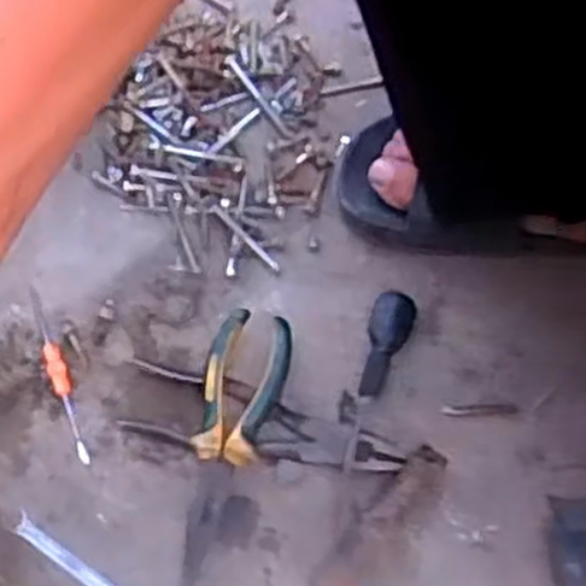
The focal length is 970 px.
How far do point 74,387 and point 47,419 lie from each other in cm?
2.9

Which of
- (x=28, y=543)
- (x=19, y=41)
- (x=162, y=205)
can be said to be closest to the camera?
(x=19, y=41)

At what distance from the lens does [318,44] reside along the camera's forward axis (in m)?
0.764

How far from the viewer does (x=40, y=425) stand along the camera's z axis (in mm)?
678

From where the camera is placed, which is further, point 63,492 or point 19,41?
point 63,492

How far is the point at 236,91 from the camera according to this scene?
0.740 m

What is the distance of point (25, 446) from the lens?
67.2 centimetres

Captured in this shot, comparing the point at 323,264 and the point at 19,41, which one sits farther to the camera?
the point at 323,264

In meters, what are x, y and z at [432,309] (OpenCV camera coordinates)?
(0.101, 0.012, 0.709)

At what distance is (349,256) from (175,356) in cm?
14.8

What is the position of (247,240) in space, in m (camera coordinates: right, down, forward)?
(-0.033, -0.038, 0.717)

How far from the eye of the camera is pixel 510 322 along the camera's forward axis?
2.331 ft

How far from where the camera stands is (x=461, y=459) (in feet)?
2.222

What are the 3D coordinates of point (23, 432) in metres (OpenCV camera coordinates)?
(-0.191, 0.099, 0.675)

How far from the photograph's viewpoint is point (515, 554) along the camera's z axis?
65.5 centimetres

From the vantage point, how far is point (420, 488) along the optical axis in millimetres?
647

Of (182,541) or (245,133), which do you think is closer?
(182,541)

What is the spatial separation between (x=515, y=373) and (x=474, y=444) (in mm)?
62

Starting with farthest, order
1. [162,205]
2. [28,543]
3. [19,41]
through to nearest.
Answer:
1. [162,205]
2. [28,543]
3. [19,41]

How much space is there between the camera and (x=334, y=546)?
0.650 m

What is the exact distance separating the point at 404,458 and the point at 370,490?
32 millimetres

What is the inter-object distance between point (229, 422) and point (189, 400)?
1.31 inches

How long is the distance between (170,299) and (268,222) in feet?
0.303
